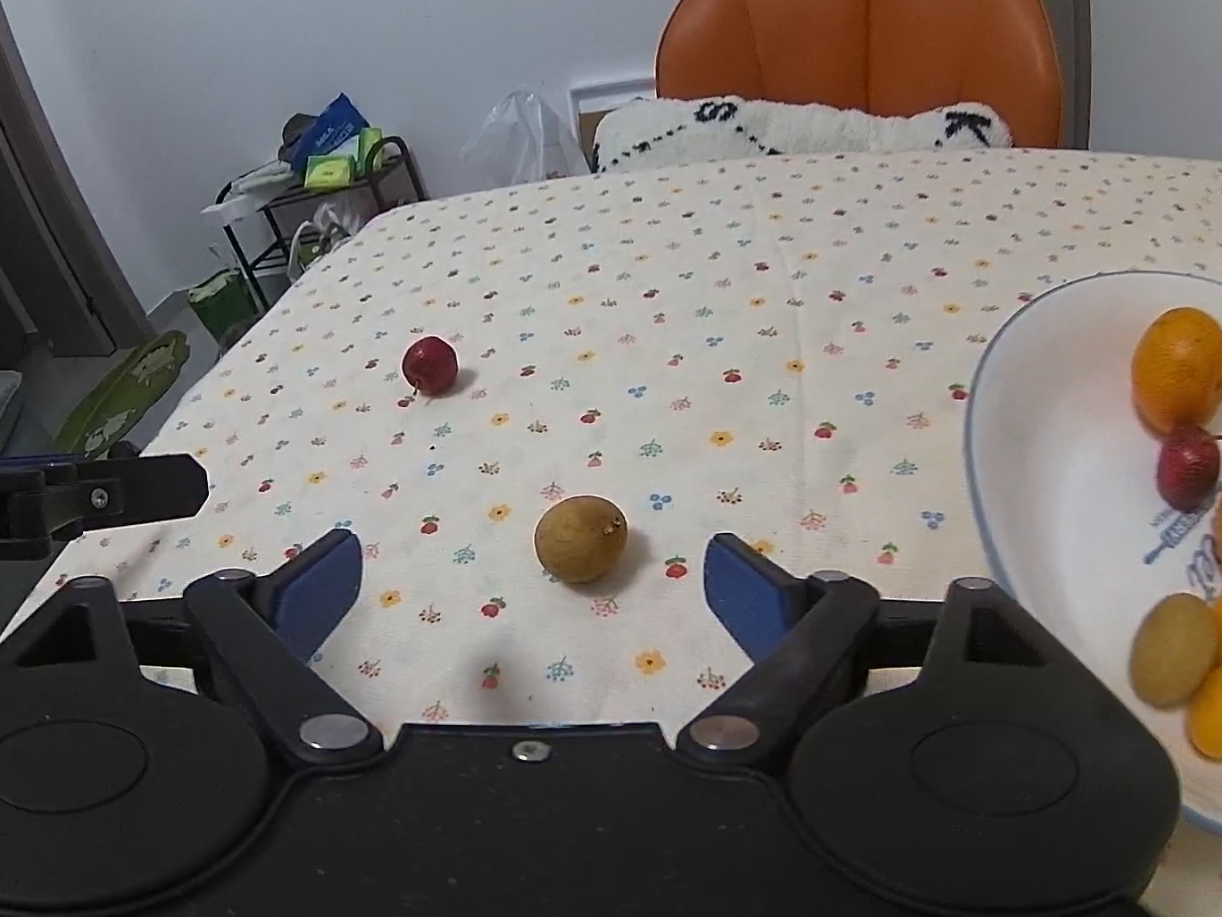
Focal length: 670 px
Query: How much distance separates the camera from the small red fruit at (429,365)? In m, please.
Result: It's about 0.286 meters away.
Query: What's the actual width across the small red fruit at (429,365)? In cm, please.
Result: That'd be about 2.4 centimeters.
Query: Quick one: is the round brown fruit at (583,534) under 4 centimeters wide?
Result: Yes.
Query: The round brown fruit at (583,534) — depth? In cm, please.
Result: Roughly 18.6 centimeters from the viewpoint.
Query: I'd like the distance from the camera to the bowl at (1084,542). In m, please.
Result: Its depth is about 0.139 meters.
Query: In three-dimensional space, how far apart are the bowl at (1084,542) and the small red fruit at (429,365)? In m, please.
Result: roughly 0.257 meters
